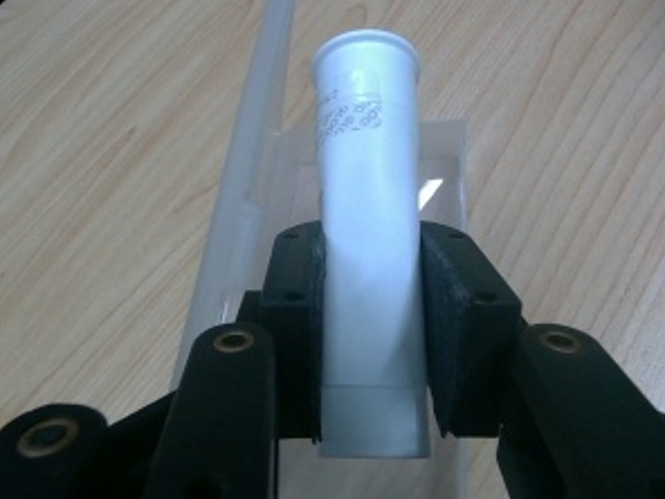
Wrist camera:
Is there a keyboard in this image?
nope
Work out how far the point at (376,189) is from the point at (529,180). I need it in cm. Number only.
10.4
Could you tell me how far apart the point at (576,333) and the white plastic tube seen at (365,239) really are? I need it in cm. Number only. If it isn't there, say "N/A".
4.1
